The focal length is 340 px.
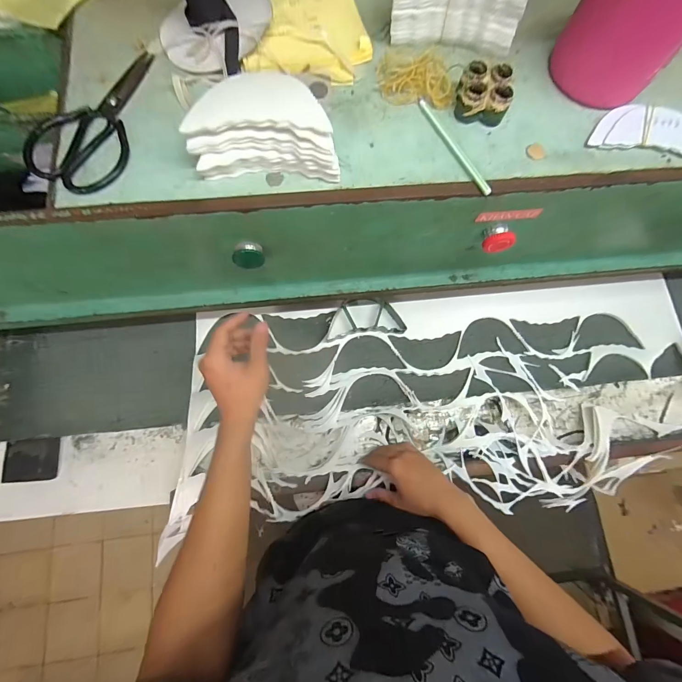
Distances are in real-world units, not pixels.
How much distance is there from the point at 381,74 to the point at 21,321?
61.1 cm

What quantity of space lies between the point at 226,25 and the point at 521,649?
64.1cm

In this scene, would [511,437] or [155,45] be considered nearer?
[155,45]

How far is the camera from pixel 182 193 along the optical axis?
0.353m

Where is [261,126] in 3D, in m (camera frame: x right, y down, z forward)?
(-0.075, -0.203, 0.320)

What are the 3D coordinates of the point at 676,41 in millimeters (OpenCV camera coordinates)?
(345, -308, 347)

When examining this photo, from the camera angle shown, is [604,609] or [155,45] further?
[604,609]

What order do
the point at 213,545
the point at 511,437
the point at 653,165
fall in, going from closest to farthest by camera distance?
the point at 213,545 → the point at 653,165 → the point at 511,437

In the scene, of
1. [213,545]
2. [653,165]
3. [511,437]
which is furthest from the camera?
[511,437]

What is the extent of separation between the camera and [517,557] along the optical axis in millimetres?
428

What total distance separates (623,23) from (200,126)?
0.448 meters

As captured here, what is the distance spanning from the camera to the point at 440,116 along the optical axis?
15.47 inches

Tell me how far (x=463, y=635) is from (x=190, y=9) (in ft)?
2.137

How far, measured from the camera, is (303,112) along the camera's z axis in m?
0.317

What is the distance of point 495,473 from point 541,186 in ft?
1.469

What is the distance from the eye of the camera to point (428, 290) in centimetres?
58.7

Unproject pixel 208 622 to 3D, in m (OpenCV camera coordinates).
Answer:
(-0.130, 0.276, 0.332)

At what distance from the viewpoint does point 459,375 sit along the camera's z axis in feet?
2.028

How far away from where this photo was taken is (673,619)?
1191 mm

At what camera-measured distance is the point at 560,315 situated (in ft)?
2.187

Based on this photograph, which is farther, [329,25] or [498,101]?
[329,25]

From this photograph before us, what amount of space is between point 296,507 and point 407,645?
333 millimetres

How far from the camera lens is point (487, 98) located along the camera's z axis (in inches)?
14.61
